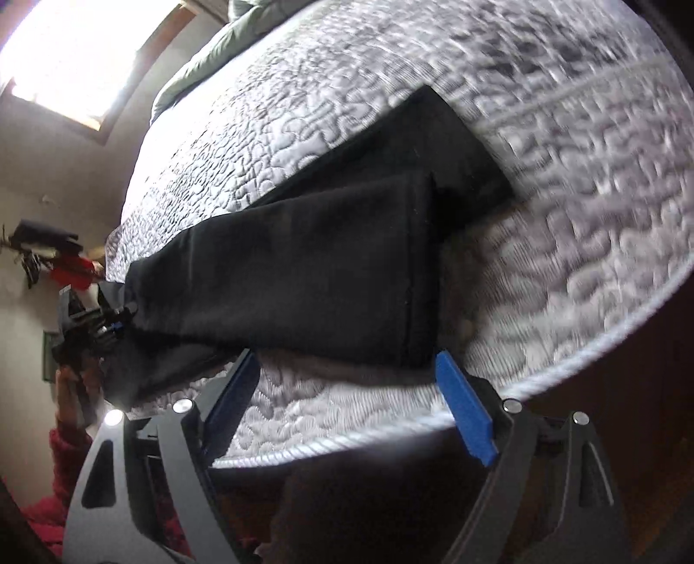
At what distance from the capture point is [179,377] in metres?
0.22

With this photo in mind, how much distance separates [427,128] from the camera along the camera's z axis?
145 millimetres

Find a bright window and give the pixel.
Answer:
(73, 52)

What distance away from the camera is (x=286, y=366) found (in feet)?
0.55

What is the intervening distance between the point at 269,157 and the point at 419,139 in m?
0.14

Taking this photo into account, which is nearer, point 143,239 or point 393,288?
point 393,288

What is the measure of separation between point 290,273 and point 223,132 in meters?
0.31

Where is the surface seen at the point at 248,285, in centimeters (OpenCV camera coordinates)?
(-7.0, 0.0, 17.6)

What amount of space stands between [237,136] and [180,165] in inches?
9.40

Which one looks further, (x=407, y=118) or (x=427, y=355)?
(x=407, y=118)

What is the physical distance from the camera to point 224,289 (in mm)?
187

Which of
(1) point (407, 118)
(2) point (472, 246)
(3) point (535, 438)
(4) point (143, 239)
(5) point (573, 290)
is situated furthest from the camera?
(4) point (143, 239)

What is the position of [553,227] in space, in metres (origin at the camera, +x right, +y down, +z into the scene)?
(0.104, -0.029, 0.103)

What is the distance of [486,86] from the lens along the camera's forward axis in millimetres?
126

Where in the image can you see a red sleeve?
(64, 451)

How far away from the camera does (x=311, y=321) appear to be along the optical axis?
5.83 inches

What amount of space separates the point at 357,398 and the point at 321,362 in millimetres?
31

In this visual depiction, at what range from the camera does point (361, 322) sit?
134 mm

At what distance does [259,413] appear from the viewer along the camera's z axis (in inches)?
6.70
